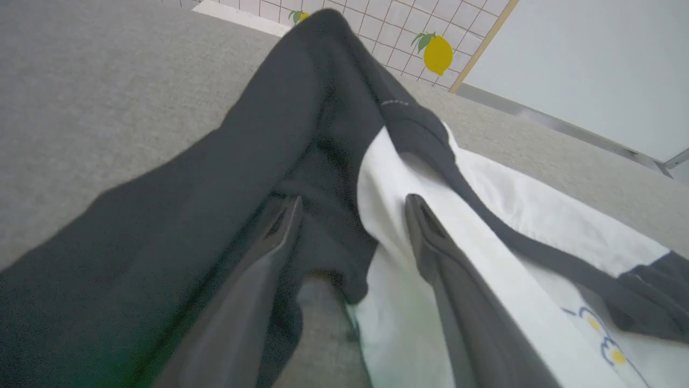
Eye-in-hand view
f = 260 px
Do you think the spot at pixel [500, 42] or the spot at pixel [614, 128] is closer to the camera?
the spot at pixel [500, 42]

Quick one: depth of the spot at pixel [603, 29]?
about 0.708 meters

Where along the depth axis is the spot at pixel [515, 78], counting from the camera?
about 0.848 meters

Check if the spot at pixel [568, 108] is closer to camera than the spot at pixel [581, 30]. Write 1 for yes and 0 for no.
0

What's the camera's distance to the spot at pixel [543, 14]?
about 0.699 meters

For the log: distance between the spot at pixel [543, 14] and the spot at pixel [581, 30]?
about 0.131 meters

